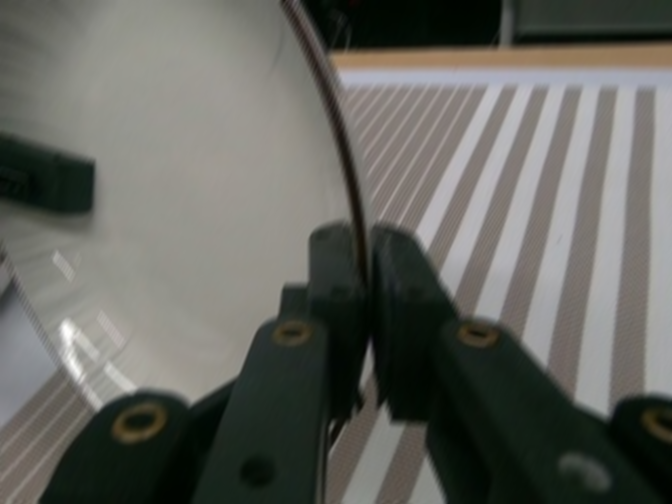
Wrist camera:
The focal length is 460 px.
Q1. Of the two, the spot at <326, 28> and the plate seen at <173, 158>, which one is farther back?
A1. spot at <326, 28>

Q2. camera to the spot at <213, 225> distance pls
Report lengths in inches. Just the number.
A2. 6.3

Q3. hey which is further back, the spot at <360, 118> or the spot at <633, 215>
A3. spot at <360, 118>

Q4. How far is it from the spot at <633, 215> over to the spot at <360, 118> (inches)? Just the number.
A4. 8.3

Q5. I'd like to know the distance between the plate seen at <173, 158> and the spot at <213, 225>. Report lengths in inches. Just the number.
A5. 1.1

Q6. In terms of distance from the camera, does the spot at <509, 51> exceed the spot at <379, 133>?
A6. Yes.

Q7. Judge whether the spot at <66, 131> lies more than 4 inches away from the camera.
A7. Yes.

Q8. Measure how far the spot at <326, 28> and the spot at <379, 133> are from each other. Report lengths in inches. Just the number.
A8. 67.9

